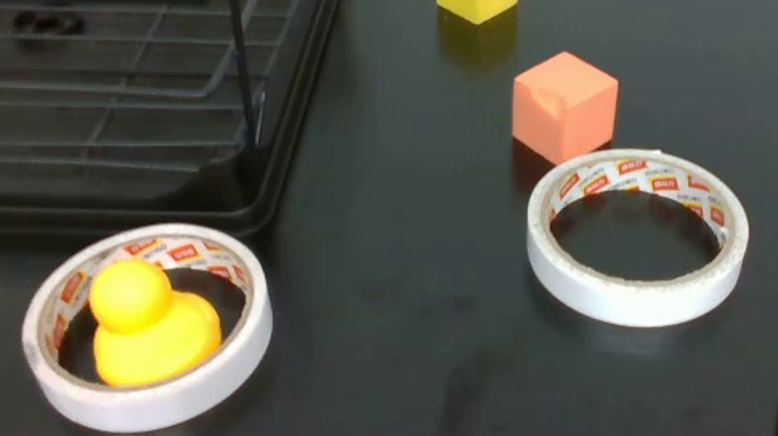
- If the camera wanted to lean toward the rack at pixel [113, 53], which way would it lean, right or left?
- Left
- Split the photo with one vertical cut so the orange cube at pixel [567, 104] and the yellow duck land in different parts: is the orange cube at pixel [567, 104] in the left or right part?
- Right
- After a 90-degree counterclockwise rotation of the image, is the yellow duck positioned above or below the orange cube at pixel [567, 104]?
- Below
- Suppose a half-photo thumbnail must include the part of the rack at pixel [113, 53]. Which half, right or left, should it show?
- Left
